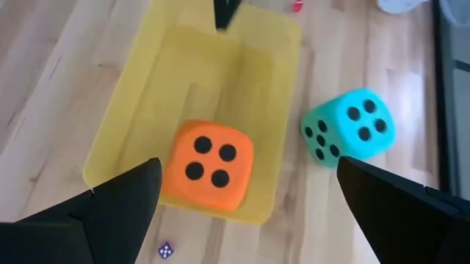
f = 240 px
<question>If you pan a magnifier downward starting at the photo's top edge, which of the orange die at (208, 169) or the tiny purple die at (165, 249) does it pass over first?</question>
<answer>the orange die</answer>
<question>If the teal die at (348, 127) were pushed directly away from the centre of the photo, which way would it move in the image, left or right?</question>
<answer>right</answer>
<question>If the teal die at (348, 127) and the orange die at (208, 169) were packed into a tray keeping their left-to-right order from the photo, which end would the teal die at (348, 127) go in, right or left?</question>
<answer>right</answer>
